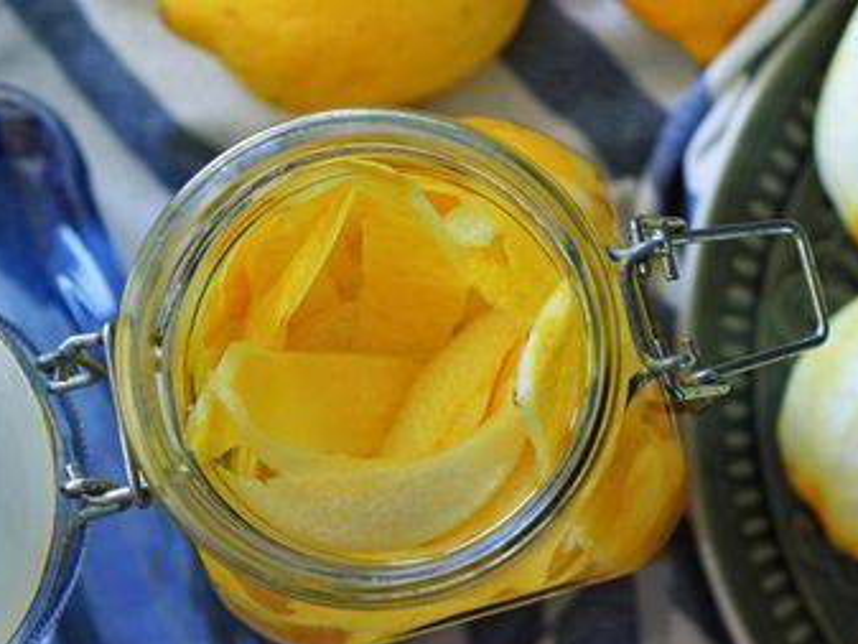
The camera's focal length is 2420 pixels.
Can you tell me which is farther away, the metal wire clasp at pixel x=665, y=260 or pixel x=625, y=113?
pixel x=625, y=113

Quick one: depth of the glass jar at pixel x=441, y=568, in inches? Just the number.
17.9

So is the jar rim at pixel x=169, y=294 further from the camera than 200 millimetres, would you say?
Yes.

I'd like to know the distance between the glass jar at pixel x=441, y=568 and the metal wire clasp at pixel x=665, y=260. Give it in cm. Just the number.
8.0

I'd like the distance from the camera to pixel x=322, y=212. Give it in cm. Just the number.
46.6

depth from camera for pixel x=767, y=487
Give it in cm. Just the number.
57.4

